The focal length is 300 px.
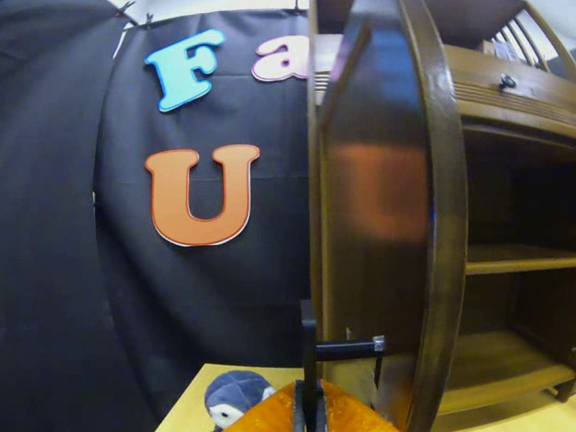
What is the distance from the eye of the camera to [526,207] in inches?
22.06

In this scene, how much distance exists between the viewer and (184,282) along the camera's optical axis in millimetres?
715

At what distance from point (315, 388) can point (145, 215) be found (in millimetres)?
724

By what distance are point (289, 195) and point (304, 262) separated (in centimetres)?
18.9

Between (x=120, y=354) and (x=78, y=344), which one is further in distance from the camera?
(x=120, y=354)

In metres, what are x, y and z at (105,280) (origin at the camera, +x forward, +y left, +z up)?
(0.670, 0.498, -0.176)

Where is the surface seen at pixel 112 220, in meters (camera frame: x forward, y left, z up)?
(0.699, 0.473, 0.003)

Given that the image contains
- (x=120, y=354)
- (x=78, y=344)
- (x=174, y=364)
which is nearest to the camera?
(x=78, y=344)

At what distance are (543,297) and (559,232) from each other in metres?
0.18

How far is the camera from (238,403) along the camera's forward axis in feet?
0.91

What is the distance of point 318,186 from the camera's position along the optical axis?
0.34 metres

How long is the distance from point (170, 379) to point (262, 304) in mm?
409

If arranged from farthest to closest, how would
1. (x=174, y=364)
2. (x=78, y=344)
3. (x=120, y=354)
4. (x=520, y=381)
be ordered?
1. (x=174, y=364)
2. (x=120, y=354)
3. (x=78, y=344)
4. (x=520, y=381)

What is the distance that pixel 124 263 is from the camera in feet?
2.33

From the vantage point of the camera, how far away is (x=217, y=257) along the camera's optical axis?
28.18 inches

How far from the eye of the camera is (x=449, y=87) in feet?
0.32

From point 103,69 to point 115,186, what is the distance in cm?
41.5

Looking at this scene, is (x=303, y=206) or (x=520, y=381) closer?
(x=520, y=381)

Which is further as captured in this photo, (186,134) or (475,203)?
(186,134)

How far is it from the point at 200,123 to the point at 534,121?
74.4 cm

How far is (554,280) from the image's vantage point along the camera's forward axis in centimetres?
43.5

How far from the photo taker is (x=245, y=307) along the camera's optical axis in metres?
0.71

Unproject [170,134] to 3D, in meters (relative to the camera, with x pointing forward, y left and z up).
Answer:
(0.739, 0.323, 0.259)
